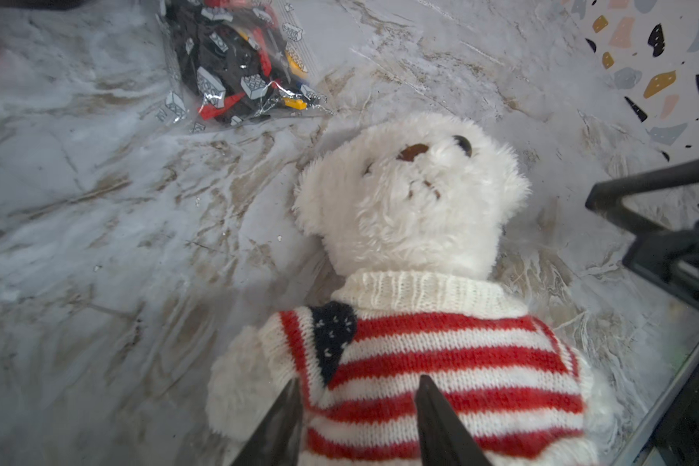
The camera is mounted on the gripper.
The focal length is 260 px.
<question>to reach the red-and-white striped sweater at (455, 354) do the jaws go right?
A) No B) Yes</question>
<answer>B</answer>
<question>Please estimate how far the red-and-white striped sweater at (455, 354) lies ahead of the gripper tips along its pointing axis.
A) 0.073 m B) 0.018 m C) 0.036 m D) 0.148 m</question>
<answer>B</answer>
